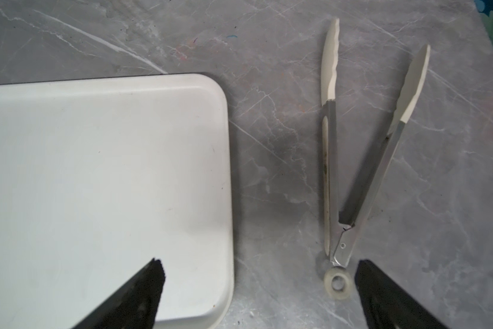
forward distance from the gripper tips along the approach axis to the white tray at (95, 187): 10 cm
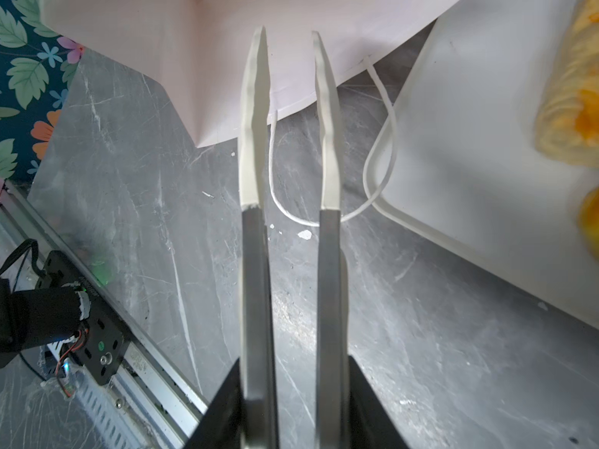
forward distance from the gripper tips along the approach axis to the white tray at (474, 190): 12 cm
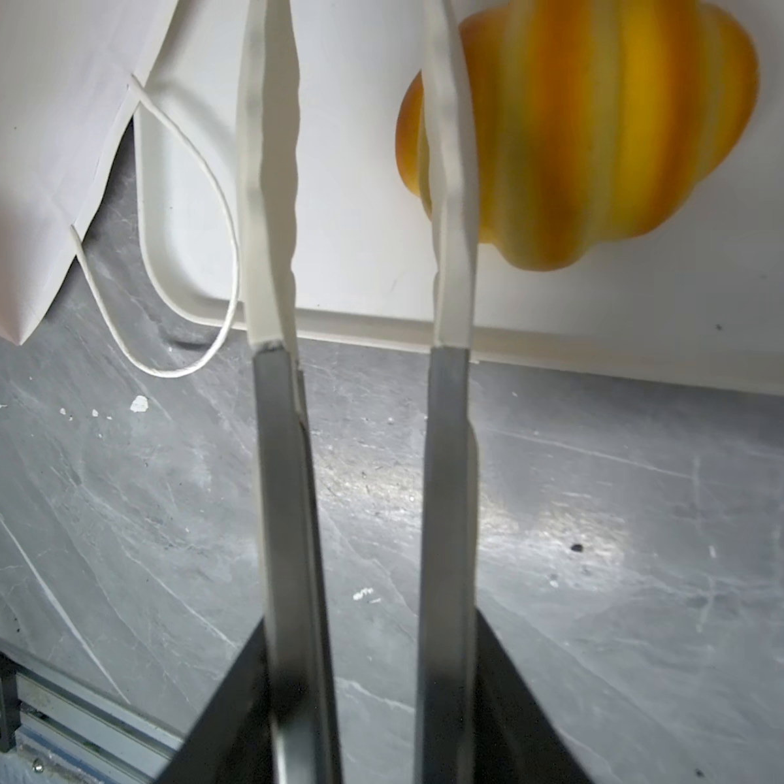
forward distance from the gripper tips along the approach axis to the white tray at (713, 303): 7 cm
